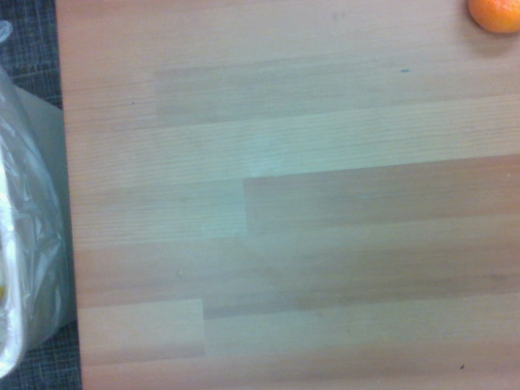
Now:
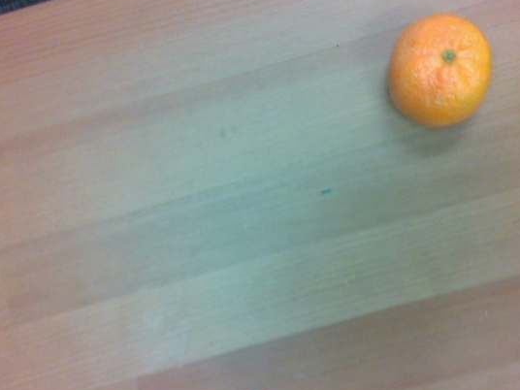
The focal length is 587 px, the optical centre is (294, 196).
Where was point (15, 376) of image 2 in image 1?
[153, 164]
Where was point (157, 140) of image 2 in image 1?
[287, 11]
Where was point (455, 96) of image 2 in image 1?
[518, 4]
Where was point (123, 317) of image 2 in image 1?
[240, 136]
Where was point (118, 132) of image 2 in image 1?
[259, 1]
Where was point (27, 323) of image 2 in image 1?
[169, 128]
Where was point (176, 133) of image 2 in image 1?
[301, 9]
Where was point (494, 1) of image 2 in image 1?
out of view
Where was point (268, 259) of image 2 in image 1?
[353, 112]
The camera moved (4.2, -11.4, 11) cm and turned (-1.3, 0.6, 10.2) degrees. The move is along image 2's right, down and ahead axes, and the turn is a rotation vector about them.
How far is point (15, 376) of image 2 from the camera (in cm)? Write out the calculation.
In image 1: (153, 164)
Lens distortion: small
Corrected for the turn = (153, 164) rotated by (1.3, -0.6, -10.2) degrees = (142, 177)
Parallax in y = 177 - 376 = -199 px
Pixels from centre = 177 - 196 = -19 px
Depth = (focal length × move down - pixels from centre × move ahead) / parallax = (587 × (-11.4) - (-19) × 11) / (-199) = (-6691.8 - (-209)) / (-199) = -6482.8 / (-199) = 32.6 cm
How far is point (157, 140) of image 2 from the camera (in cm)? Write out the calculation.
In image 1: (287, 11)
Lens distortion: small
Corrected for the turn = (287, 11) rotated by (1.3, -0.6, -10.2) degrees = (247, 1)
Parallax in y = 1 - 140 = -139 px
Pixels from centre = 1 - 196 = -195 px
Depth = (focal length × move down - pixels from centre × move ahead) / parallax = (587 × (-11.4) - (-195) × 11) / (-139) = (-6691.8 - (-2145)) / (-139) = -4546.8 / (-139) = 32.7 cm
